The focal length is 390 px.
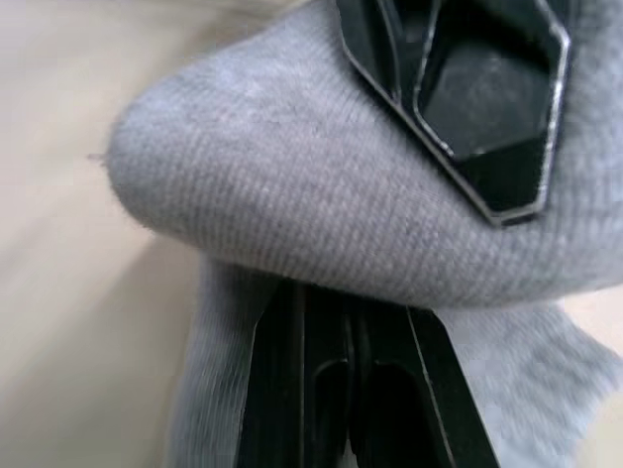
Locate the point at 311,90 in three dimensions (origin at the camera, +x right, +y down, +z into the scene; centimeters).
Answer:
(0.0, -2.0, 5.5)

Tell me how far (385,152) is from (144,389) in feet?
0.243

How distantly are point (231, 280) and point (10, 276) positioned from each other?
0.067 m

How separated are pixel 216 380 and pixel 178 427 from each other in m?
0.013

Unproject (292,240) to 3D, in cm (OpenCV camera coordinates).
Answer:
(-0.2, 0.1, 5.2)

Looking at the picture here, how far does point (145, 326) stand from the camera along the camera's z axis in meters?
0.098

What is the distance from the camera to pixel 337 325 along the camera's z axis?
62 millimetres

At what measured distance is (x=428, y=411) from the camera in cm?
5.3

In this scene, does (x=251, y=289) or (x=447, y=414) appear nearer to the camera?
(x=447, y=414)

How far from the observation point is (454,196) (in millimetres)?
50

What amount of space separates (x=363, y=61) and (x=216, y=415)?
0.070 m

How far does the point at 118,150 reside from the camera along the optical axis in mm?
53

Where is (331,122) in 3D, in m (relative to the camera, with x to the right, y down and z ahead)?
(0.003, -0.015, 0.053)

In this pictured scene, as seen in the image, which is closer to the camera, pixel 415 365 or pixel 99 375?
pixel 415 365

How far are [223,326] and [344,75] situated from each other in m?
0.056

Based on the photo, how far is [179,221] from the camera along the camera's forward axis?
0.053m

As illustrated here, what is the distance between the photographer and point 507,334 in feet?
0.295

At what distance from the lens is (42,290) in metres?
0.104

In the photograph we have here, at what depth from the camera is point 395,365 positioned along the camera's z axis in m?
0.057

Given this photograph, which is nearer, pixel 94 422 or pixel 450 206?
pixel 450 206

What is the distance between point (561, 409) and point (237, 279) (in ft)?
0.248
